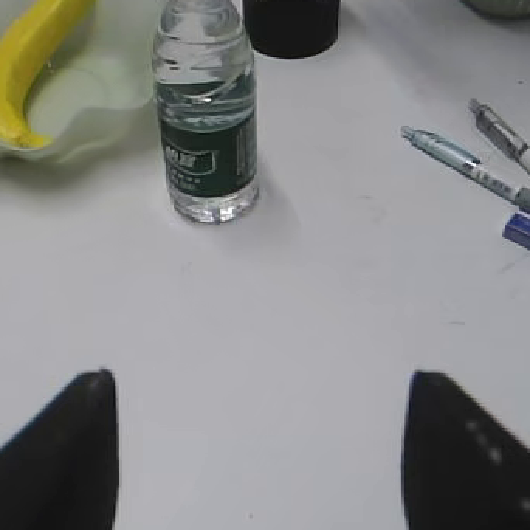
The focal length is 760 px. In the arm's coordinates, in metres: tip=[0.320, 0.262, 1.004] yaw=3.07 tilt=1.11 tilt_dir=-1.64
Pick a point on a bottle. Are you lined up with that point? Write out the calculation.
Bottle: pixel (202, 55)
Going straight down, the gripper lands: below the picture
Offset right in the picture: about -0.027 m
Offset up in the picture: about 0.278 m
Picture right, in the arm's axes = (cos(yaw), sin(yaw)) = (cos(3.07), sin(3.07)) = (-0.997, 0.072)
Picture up, in the arm's axes = (-sin(yaw), cos(yaw)) = (-0.072, -0.997)
Move = offset right * picture right + offset up * picture up = -0.027 * (-0.997, 0.072) + 0.278 * (-0.072, -0.997) = (0.007, -0.279) m
New position = tip + move = (0.320, 0.262) + (0.007, -0.279) = (0.327, -0.017) m
Length of the move = sqrt(0.007^2 + (-0.279)^2) = 0.279 m
Lined up (within 0.02 m)? 0.279 >= 0.02, so no
